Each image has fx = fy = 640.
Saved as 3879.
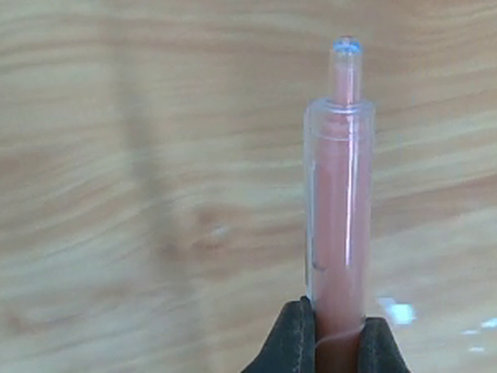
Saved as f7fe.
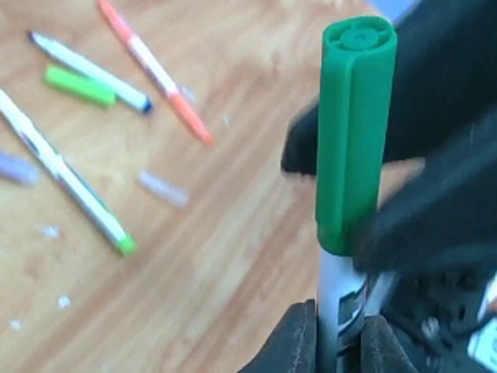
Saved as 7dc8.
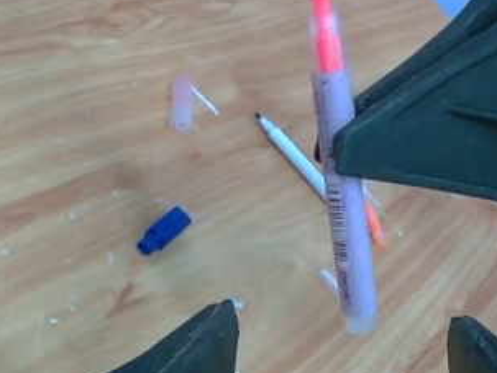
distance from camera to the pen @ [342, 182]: 17.7 cm
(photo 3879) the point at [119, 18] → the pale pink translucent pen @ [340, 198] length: 16.6 cm
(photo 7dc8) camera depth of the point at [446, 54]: 19.2 cm
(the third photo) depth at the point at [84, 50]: 40.8 cm
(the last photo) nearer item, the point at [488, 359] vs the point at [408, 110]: the point at [488, 359]
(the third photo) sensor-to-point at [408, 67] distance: 19.0 cm
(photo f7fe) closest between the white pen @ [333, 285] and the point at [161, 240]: the white pen @ [333, 285]
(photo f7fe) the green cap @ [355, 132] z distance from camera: 10.4 cm
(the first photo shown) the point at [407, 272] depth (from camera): 25.3 cm
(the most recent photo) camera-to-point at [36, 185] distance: 34.5 cm
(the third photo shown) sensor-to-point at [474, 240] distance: 51.4 cm
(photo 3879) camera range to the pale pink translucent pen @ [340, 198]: 11.6 cm
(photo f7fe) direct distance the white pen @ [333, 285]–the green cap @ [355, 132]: 3.2 cm
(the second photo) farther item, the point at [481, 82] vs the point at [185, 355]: the point at [185, 355]
